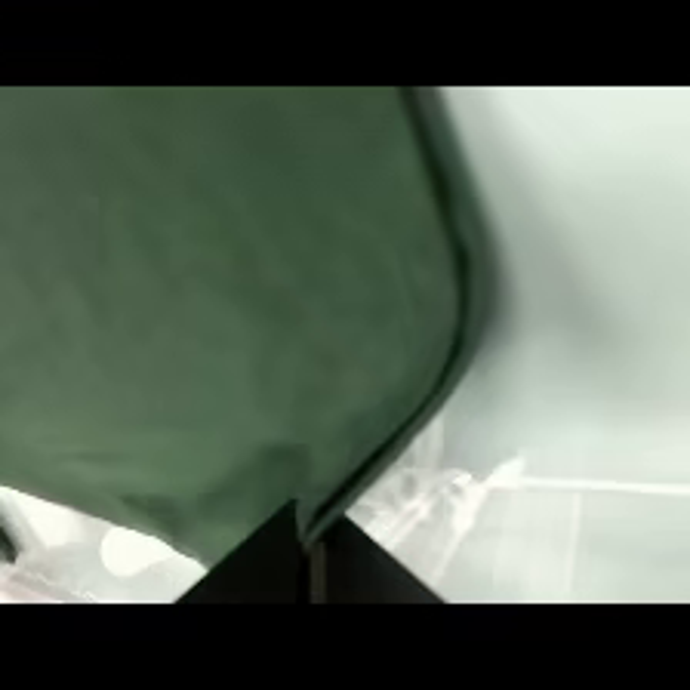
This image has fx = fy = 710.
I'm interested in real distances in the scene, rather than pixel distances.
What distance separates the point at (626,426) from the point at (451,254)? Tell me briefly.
56 mm or so.
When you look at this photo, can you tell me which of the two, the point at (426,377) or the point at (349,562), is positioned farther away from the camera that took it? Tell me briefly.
The point at (426,377), by depth.
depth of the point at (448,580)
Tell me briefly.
235 mm, roughly.
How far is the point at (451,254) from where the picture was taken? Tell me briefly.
I'd estimate 165 mm.
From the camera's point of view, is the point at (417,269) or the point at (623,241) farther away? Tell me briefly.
The point at (417,269) is farther.
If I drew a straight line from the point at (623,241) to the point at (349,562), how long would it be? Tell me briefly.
About 84 mm, straight-line.
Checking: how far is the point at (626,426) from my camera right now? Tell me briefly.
160 mm from the camera.
